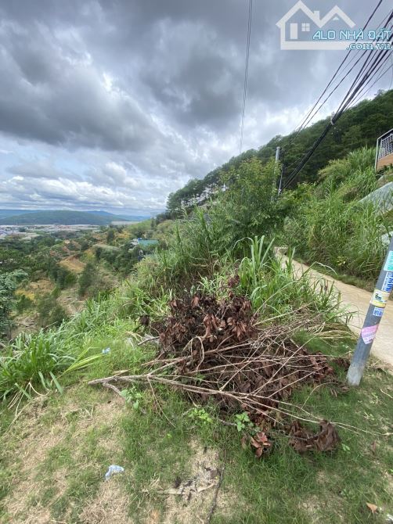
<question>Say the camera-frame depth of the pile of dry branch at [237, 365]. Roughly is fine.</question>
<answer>Estimated at 1.8 m.</answer>
